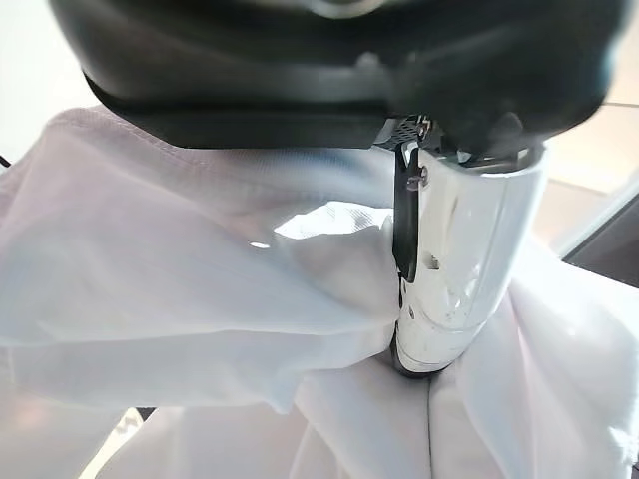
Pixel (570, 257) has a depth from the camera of 367 millimetres.
